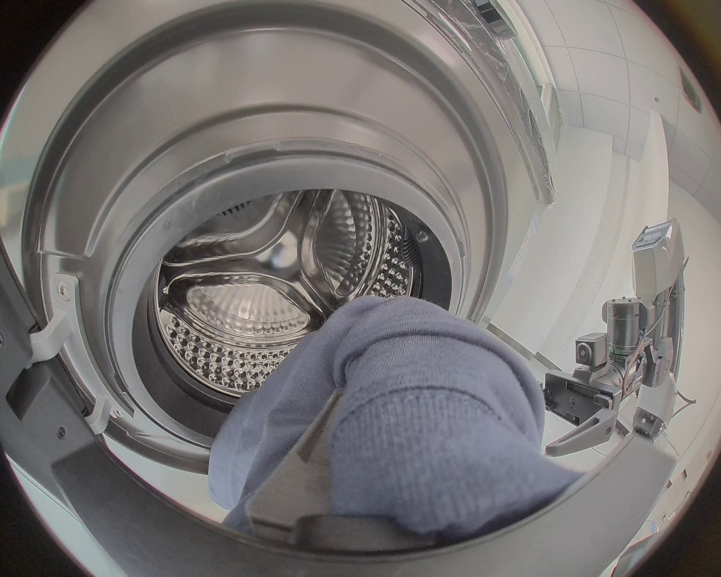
Query: Could you check which is nearer to the camera, pixel 270,337 or pixel 203,204?
Result: pixel 203,204
Query: distance camera pixel 298,153
Result: 2.7 in
Query: How far back from the lens is pixel 529,221?
Result: 8.0 in
Query: From the camera, how far is pixel 340,132?
Result: 2.9 in
Query: Could you check if pixel 230,400 is closer to the camera than 3 in? True or false?
Result: false
